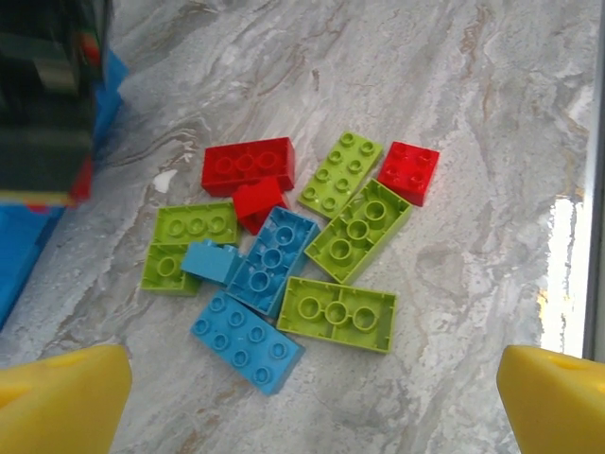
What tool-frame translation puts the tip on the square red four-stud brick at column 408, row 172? You'd move 6.1cm to the right, 0.2cm up and 15.8cm forward.
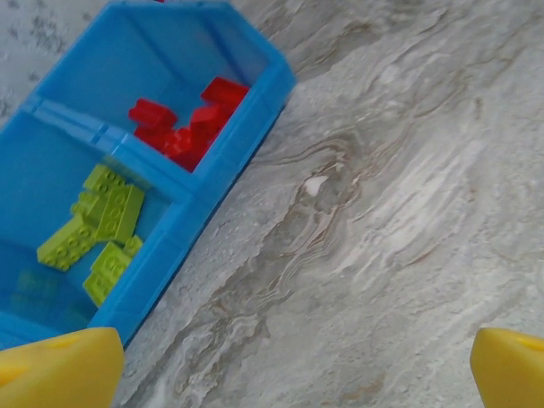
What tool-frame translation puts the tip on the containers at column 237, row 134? You'd move 5.1cm to the left, 0.2cm up and 24.4cm forward.
